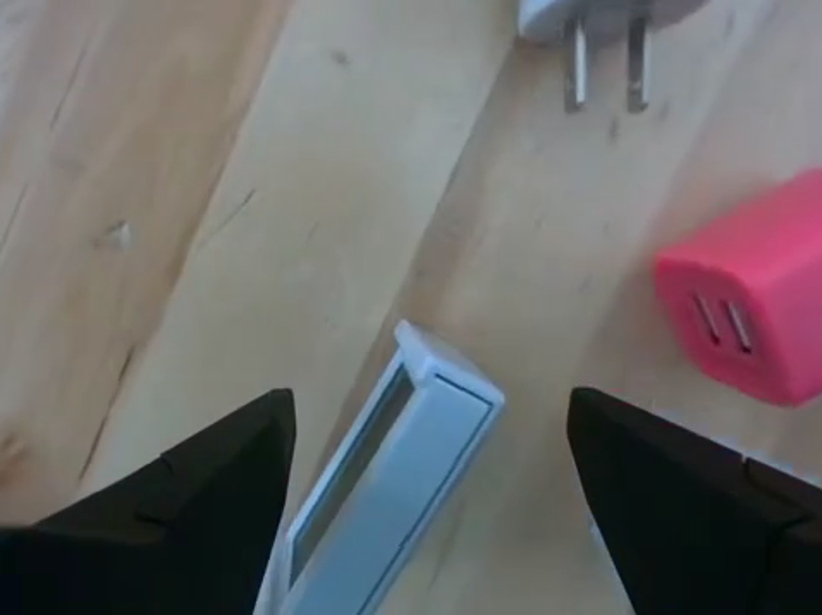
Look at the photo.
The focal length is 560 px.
Is the white plug at (606, 23) still farther away than 0.03 metres along the line the tool tip is pointing? No.
Side offset from my fingertips to the pink charger block at (793, 279)? Right by 0.059 metres.
How far to the left or right of where the gripper is pointing is the white plug at (606, 23)? Right by 0.031 metres.
